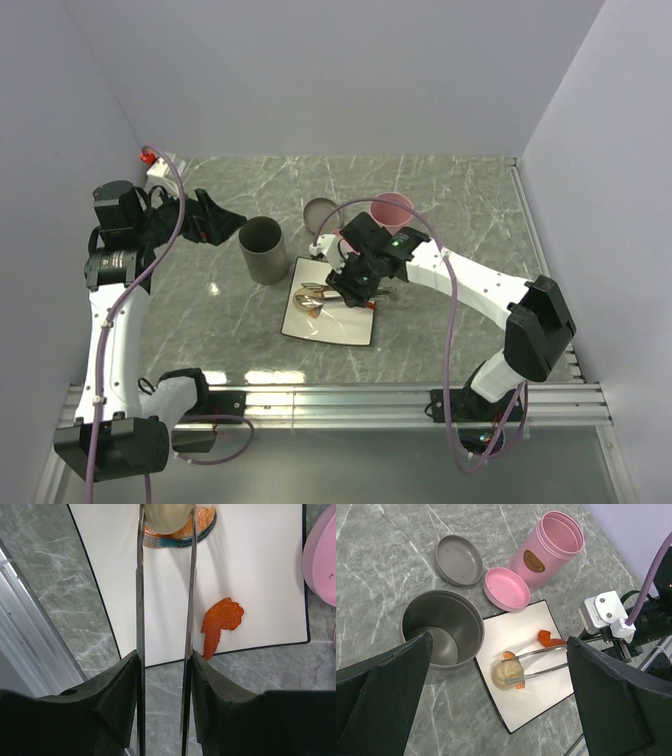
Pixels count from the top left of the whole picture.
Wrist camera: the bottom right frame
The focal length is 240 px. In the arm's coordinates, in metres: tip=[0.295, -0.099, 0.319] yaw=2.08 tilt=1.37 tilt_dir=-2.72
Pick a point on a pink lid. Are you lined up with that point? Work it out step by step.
Pink lid: pixel (507, 589)
Where the gripper would land if lowered vertically: (433, 696)
Offset right in the picture ≈ 0.127 m
Offset up in the picture ≈ 0.243 m
Picture right, in the arm's axes = (cos(yaw), sin(yaw)) = (cos(2.08), sin(2.08)) = (-0.487, 0.873)
Picture up, in the arm's axes = (-sin(yaw), cos(yaw)) = (-0.873, -0.487)
Move = offset right × picture right + offset up × picture up = 0.127 × (-0.487, 0.873) + 0.243 × (-0.873, -0.487) = (-0.274, -0.007) m
New position = tip + move = (0.295, -0.099) + (-0.274, -0.007) = (0.021, -0.106) m
Length of the move = √((-0.274)² + (-0.007)²) = 0.274 m
Lined up (within 0.02 m)? 0.274 ≥ 0.02, so no
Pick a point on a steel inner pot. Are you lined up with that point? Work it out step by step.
Steel inner pot: pixel (442, 627)
Where the gripper would land if lowered vertically: (433, 696)
Offset right in the picture ≈ -0.004 m
Offset up in the picture ≈ 0.118 m
Picture right, in the arm's axes = (cos(yaw), sin(yaw)) = (cos(2.08), sin(2.08)) = (-0.487, 0.873)
Picture up, in the arm's axes = (-sin(yaw), cos(yaw)) = (-0.873, -0.487)
Move = offset right × picture right + offset up × picture up = -0.004 × (-0.487, 0.873) + 0.118 × (-0.873, -0.487) = (-0.101, -0.061) m
New position = tip + move = (0.295, -0.099) + (-0.101, -0.061) = (0.194, -0.160) m
Length of the move = √((-0.101)² + (-0.061)²) = 0.118 m
Lined up (within 0.02 m)? 0.118 ≥ 0.02, so no
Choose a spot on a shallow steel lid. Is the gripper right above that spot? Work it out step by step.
Shallow steel lid: pixel (459, 560)
Where the gripper would land if lowered vertically: (433, 696)
Offset right in the picture ≈ 0.010 m
Offset up in the picture ≈ 0.287 m
Picture right, in the arm's axes = (cos(yaw), sin(yaw)) = (cos(2.08), sin(2.08)) = (-0.487, 0.873)
Picture up, in the arm's axes = (-sin(yaw), cos(yaw)) = (-0.873, -0.487)
Move = offset right × picture right + offset up × picture up = 0.010 × (-0.487, 0.873) + 0.287 × (-0.873, -0.487) = (-0.255, -0.131) m
New position = tip + move = (0.295, -0.099) + (-0.255, -0.131) = (0.040, -0.230) m
Length of the move = √((-0.255)² + (-0.131)²) = 0.287 m
Lined up (within 0.02 m)? 0.287 ≥ 0.02, so no
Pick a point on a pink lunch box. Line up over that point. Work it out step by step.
Pink lunch box: pixel (552, 545)
Where the gripper would land if lowered vertically: (433, 696)
Offset right in the picture ≈ 0.160 m
Offset up in the picture ≈ 0.268 m
Picture right, in the arm's axes = (cos(yaw), sin(yaw)) = (cos(2.08), sin(2.08)) = (-0.487, 0.873)
Picture up, in the arm's axes = (-sin(yaw), cos(yaw)) = (-0.873, -0.487)
Move = offset right × picture right + offset up × picture up = 0.160 × (-0.487, 0.873) + 0.268 × (-0.873, -0.487) = (-0.312, 0.009) m
New position = tip + move = (0.295, -0.099) + (-0.312, 0.009) = (-0.017, -0.090) m
Length of the move = √((-0.312)² + 0.009²) = 0.312 m
Lined up to begin with (within 0.02 m)? 0.312 ≥ 0.02, so no
